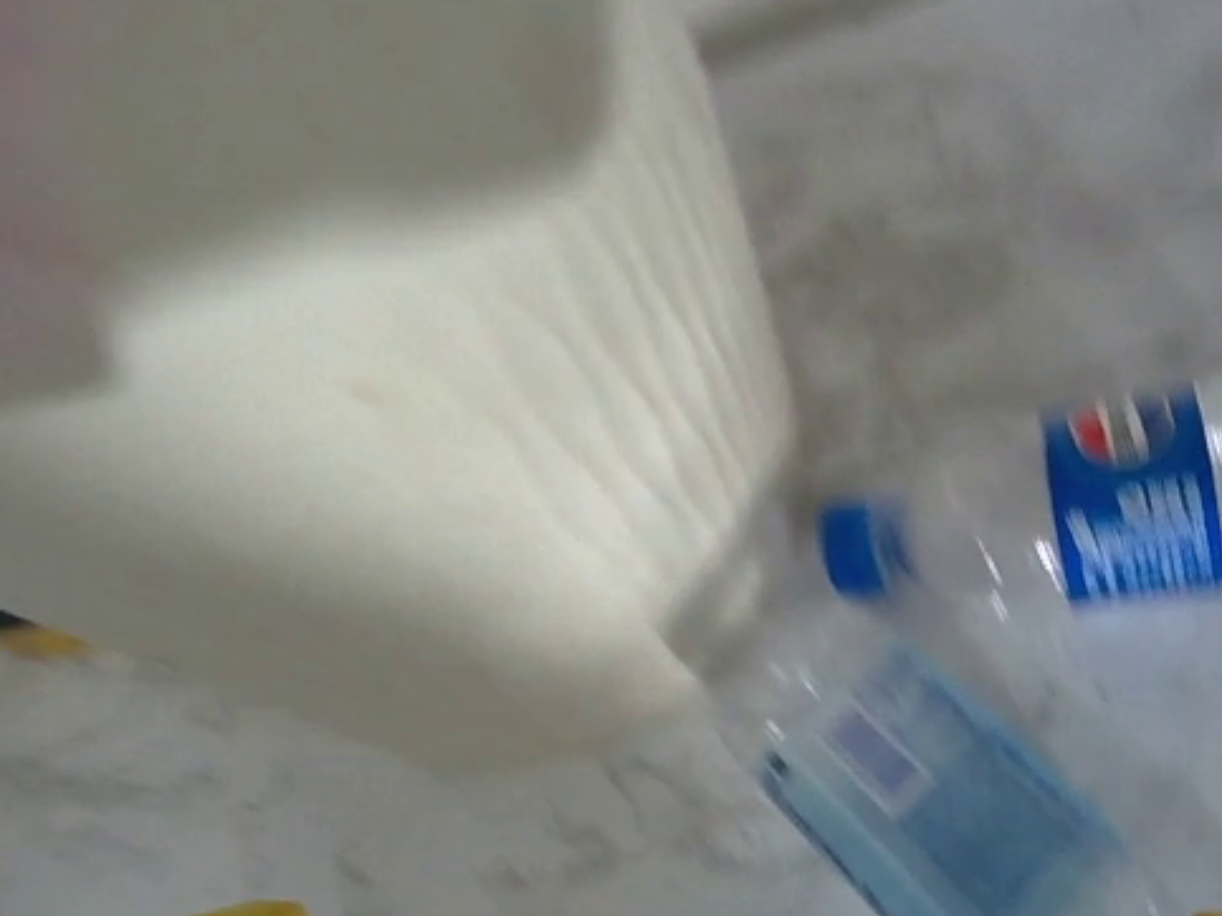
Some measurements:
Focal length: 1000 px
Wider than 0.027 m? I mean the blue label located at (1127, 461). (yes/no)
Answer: yes
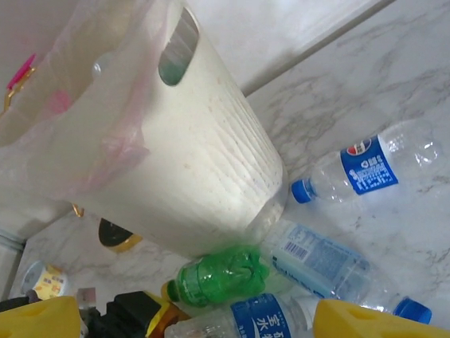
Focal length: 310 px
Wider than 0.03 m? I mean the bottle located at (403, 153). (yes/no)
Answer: yes
